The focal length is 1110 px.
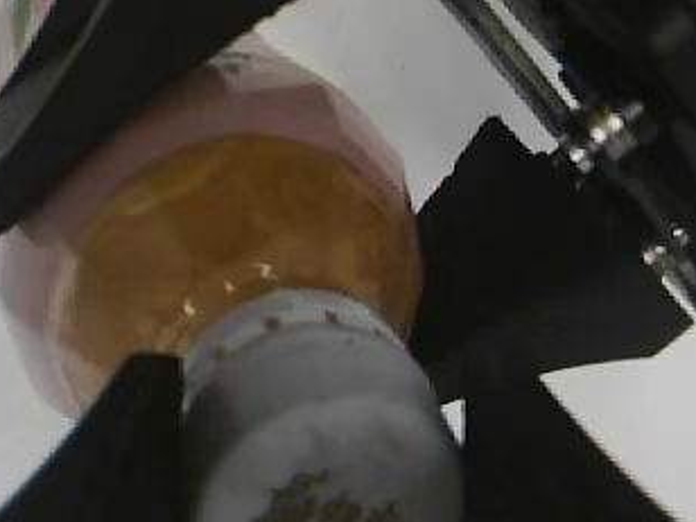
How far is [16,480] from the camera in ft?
1.16

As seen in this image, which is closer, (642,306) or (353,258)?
(353,258)

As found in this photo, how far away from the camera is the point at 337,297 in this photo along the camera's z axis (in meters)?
0.13

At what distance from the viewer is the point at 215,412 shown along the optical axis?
113 millimetres

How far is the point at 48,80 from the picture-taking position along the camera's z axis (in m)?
0.14

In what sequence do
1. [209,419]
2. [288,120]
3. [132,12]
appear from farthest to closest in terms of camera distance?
[288,120] → [132,12] → [209,419]

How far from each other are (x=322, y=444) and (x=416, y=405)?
0.01 meters

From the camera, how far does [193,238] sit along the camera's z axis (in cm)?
14.3

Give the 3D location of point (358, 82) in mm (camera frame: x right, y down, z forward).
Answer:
(3, -56, 343)

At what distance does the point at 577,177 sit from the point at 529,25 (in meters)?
0.04

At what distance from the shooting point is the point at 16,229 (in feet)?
0.52

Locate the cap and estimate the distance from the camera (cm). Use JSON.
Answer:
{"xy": [322, 489], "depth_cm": 11.2}

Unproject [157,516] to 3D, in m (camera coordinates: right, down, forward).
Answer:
(-0.018, 0.024, 0.104)

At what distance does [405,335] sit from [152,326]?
0.136ft

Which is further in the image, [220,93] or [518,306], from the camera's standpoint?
[518,306]

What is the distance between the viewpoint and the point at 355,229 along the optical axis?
0.15 metres

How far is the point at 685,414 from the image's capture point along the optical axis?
434mm
